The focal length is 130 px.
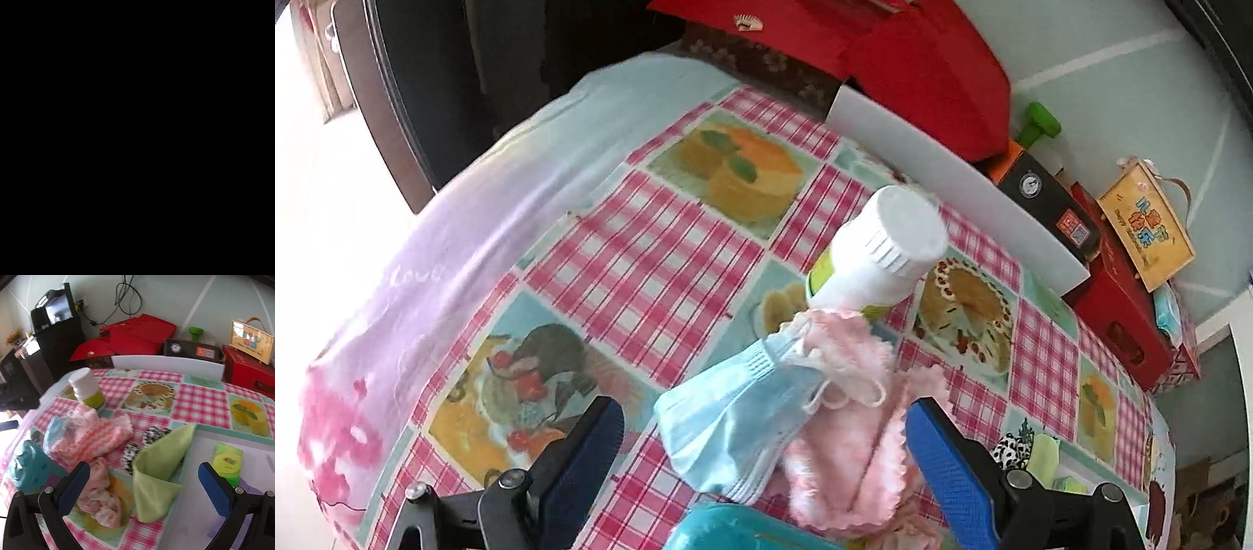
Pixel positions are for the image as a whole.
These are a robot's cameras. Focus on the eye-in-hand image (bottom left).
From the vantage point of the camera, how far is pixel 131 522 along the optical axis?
5.05 inches

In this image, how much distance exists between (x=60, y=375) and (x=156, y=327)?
556mm

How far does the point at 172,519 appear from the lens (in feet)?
0.394

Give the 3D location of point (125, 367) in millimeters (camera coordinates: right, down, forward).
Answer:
(-47, -174, 483)

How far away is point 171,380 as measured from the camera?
33.5cm

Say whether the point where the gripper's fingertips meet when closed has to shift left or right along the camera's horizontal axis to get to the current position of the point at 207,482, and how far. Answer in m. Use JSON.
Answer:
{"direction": "right", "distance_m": 0.046}

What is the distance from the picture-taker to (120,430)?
0.217 meters

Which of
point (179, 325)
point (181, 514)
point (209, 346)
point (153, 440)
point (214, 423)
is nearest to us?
point (181, 514)

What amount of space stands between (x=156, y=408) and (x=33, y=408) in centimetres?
23.0

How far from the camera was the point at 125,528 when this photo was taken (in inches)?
4.84

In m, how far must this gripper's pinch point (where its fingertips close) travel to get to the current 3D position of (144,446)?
0.069

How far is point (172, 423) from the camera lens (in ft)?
0.781

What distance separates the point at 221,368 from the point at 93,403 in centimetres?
37.5

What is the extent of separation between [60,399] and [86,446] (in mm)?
256

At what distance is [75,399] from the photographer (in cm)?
35.7

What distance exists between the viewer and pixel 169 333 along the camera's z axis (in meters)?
0.443

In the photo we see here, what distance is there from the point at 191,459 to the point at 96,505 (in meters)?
0.156

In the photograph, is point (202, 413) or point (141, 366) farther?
point (141, 366)

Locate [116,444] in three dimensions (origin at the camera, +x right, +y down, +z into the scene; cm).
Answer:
(-3.6, 5.2, 21.1)

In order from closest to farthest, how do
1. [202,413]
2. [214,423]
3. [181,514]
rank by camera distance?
[181,514]
[214,423]
[202,413]

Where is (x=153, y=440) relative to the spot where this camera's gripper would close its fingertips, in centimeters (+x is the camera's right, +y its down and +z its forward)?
(1.7, -0.7, 6.2)

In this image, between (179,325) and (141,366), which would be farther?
(179,325)

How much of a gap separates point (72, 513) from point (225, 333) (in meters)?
0.828

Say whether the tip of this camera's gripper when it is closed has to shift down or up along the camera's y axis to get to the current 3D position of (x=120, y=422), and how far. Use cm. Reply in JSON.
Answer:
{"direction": "up", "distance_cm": 2.9}

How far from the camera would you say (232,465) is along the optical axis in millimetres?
133

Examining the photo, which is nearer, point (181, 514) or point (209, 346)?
point (181, 514)

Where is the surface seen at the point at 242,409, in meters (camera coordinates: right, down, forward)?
(0.242, -0.013, 0.228)
